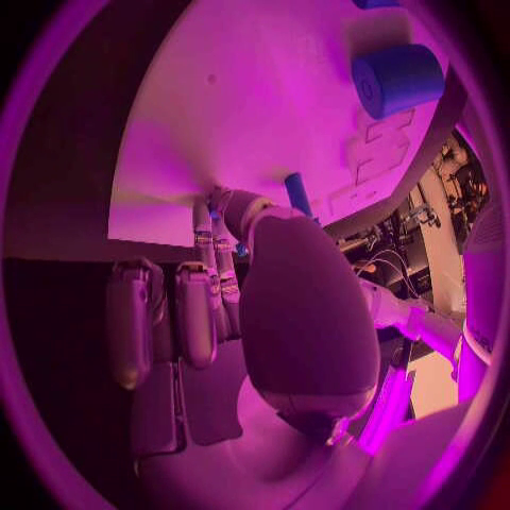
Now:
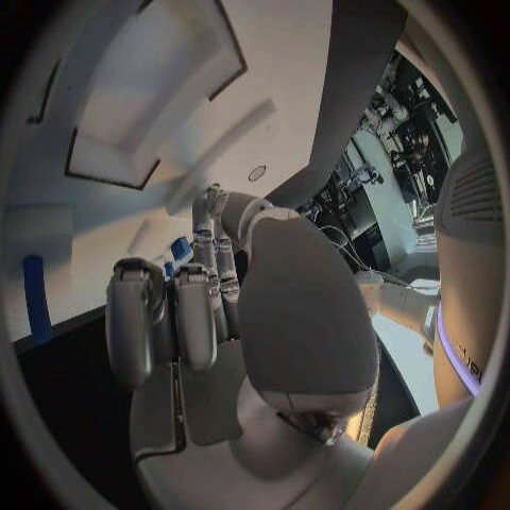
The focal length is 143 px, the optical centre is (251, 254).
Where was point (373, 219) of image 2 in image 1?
[426, 263]
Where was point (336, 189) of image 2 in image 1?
[399, 221]
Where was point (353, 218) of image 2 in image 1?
[408, 257]
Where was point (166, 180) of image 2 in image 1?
[346, 182]
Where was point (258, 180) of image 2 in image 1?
[367, 198]
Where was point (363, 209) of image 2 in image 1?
[418, 251]
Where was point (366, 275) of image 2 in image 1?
[414, 302]
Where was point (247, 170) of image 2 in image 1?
[368, 191]
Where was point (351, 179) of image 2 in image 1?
[410, 216]
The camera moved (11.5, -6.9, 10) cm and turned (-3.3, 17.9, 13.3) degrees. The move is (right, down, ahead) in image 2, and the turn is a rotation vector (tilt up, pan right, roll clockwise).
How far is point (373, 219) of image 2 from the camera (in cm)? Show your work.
Match in image 1: (426, 263)
Lens distortion: too large to triangulate
Depth by eye: about 117.4 cm
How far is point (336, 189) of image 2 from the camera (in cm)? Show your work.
Match in image 1: (399, 221)
Lens distortion: too large to triangulate
Depth by eye: about 52.6 cm
